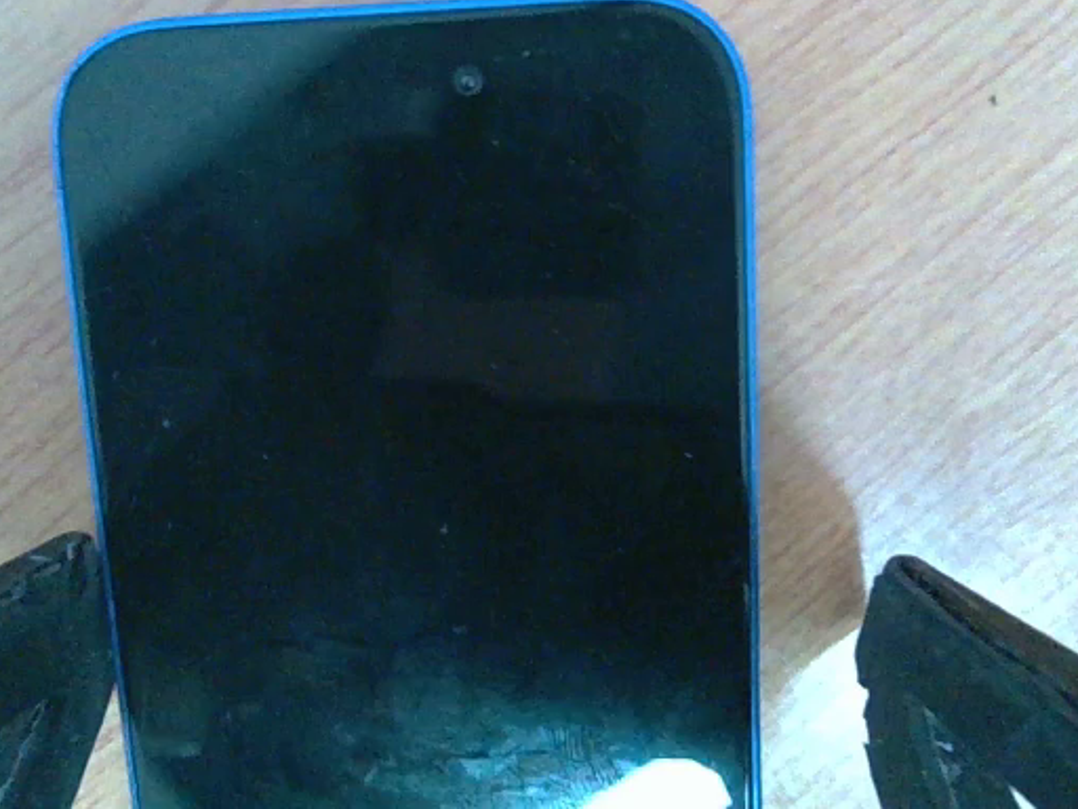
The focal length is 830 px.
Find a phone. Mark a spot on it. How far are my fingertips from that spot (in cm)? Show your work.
Where the fingertips would meet: pixel (494, 580), depth ≈ 9.6 cm
Phone: pixel (409, 262), depth ≈ 8.7 cm
Ahead = object depth - fingertip depth = 8.7 - 9.6 = -0.9 cm
Right of the fingertips ≈ -0.9 cm
Down from the fingertips ≈ -3.6 cm
Total distance = sqrt(ahead^2 + right^2 + down^2) = sqrt((-0.9)^2 + (-0.9)^2 + (-3.6)^2) = 3.8 cm
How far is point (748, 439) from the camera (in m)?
0.09
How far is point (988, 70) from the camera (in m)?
0.09
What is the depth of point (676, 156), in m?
0.09
